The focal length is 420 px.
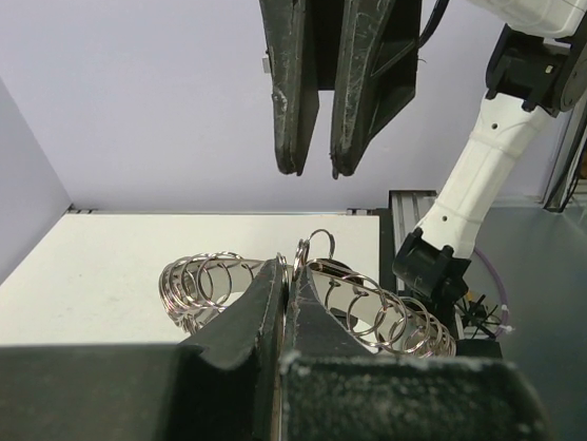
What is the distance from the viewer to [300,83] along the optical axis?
0.157m

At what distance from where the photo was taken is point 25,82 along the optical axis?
2.614 ft

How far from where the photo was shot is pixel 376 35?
0.149 m

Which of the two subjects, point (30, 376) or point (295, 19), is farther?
point (295, 19)

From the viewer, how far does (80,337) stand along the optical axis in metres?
0.662

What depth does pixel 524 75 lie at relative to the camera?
0.412m

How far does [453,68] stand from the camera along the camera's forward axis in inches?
26.53

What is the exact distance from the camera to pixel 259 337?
8.2cm

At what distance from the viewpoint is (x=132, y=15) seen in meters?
0.689

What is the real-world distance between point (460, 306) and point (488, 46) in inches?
16.08

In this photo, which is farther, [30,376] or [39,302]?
[39,302]

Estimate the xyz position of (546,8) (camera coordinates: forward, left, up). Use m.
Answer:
(0.356, -0.221, 0.185)

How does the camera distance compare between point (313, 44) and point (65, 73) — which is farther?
point (65, 73)

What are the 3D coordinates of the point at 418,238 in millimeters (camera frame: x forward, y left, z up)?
(518, -158, -23)

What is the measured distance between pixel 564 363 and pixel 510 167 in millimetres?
277

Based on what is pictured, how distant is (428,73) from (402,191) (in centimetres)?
24.8

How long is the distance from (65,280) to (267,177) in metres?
0.428

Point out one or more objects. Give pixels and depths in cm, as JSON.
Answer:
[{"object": "coil", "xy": [388, 307], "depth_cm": 16.0}]
